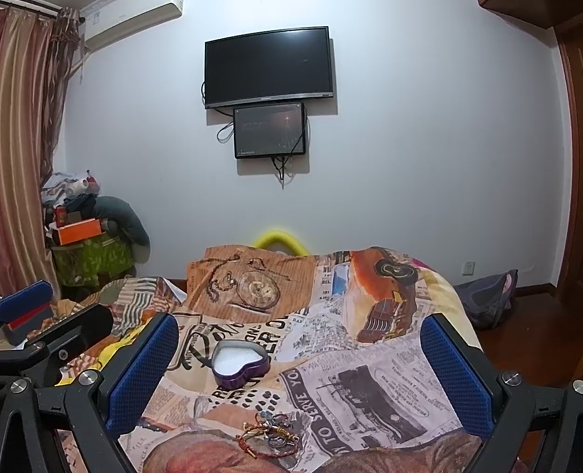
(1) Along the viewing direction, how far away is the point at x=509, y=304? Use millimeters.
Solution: about 1309 mm
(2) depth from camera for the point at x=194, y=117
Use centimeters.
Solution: about 157.7 cm
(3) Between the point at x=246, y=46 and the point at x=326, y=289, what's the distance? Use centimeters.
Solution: about 138.4 cm
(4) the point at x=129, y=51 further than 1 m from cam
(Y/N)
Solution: Y
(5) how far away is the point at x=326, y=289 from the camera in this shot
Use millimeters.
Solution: about 896 mm
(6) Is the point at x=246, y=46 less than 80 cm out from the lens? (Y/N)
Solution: N
